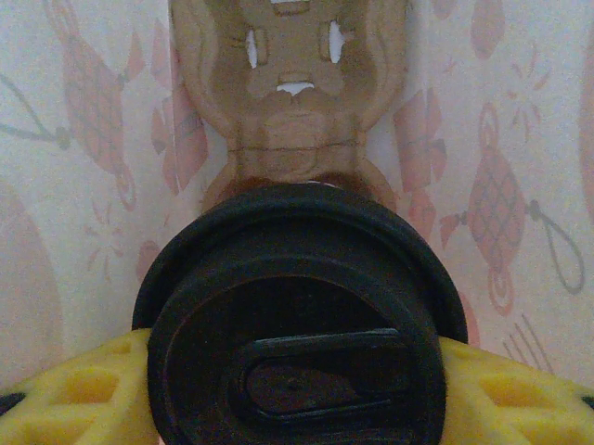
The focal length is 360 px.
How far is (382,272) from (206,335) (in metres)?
0.04

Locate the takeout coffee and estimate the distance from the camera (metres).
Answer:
(295, 319), 0.077 metres

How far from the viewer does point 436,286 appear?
3.38 inches

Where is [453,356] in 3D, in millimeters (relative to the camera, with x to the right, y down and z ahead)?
(33, 30, 78)

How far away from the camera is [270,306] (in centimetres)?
7.6

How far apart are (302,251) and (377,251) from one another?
0.063ft

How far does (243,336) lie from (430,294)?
4.5 centimetres

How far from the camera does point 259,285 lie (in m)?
0.07

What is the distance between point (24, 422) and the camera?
5.6 centimetres

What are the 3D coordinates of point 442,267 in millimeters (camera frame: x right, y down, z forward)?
(34, 11, 86)

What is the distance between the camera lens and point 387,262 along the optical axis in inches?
3.10

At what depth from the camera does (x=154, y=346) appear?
7.4cm

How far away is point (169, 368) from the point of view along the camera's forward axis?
7.5cm

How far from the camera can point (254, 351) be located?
0.08 m
